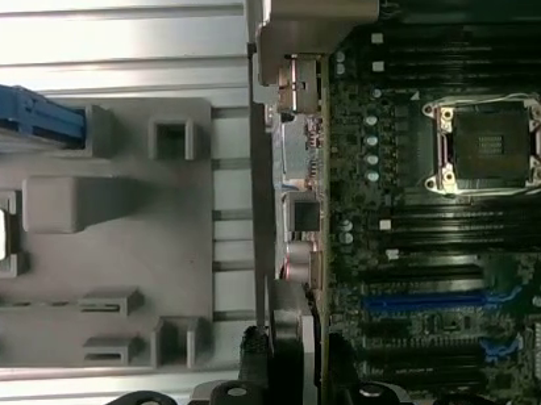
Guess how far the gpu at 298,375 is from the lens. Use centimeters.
around 13.3 centimeters

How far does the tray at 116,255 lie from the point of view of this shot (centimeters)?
around 40.1 centimeters

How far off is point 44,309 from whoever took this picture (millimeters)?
around 384 millimeters

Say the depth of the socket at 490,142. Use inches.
around 15.3 inches

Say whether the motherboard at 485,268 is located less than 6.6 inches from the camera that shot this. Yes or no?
no

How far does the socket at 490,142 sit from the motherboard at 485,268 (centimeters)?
around 9.6 centimeters

